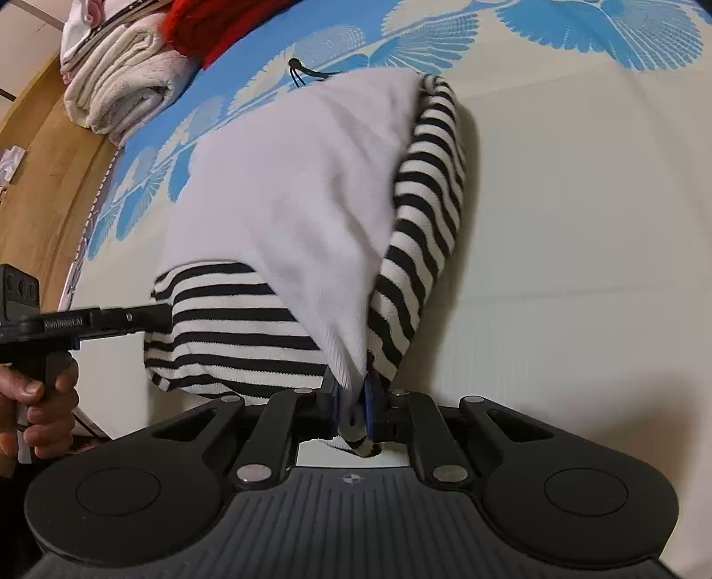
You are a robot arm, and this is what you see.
Q: distance between point (421,193) and point (417,112) in inches?
Answer:
~3.1 inches.
Q: distance between point (414,26) and point (129,251) in inches?
Answer:
~26.0 inches.
Q: distance between point (539,288) and point (186,65) in inches?
Answer:
~42.9 inches.
How far is point (414,26) from where the picture was taken in inches?
Answer:
~13.5 inches.
the depth at point (186,65) in inches?
Answer:
~28.7 inches.
What depth would a depth sensor at the camera report for point (105,153) in inches?
Answer:
~39.0 inches.
How far does the camera sit from point (129,251) in inches?
Answer:
~22.4 inches.
